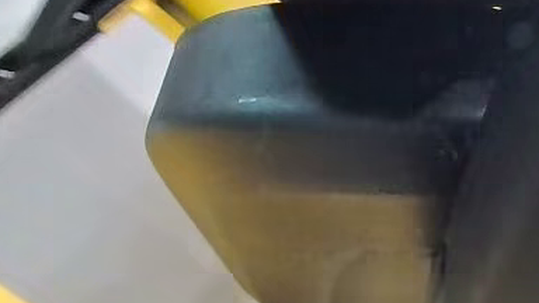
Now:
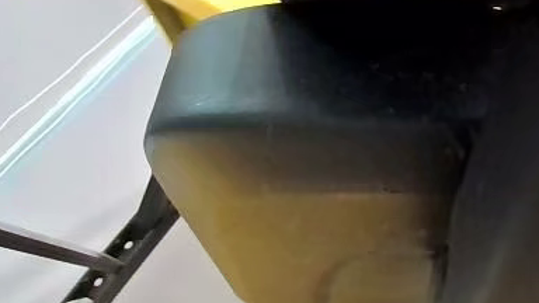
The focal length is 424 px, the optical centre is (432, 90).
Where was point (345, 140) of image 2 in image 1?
moved
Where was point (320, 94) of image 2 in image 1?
moved
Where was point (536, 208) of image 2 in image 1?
on the gripper
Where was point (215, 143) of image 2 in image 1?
on the gripper
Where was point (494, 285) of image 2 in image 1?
on the gripper
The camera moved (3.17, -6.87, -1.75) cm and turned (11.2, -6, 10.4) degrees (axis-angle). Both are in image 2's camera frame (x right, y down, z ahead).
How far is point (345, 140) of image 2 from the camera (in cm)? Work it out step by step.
Same point in image 1: it moved, so can't triangulate
Estimated depth ≈ 7.3 cm
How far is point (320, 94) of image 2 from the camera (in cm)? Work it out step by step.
Same point in image 1: it moved, so can't triangulate
Estimated depth ≈ 7.4 cm
